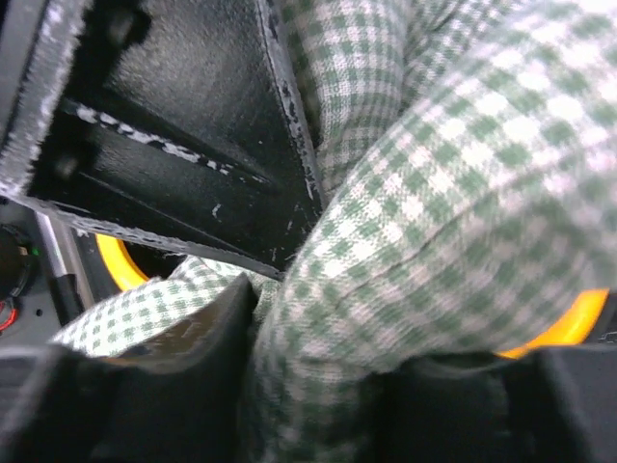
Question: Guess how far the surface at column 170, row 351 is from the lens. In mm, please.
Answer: 73 mm

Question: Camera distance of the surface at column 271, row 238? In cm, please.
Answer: 9.3 cm

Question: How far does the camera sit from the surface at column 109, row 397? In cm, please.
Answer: 3.3 cm

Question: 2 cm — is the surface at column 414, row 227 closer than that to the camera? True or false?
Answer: false

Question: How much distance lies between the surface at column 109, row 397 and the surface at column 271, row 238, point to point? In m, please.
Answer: 0.062 m

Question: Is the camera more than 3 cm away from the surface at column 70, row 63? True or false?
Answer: true

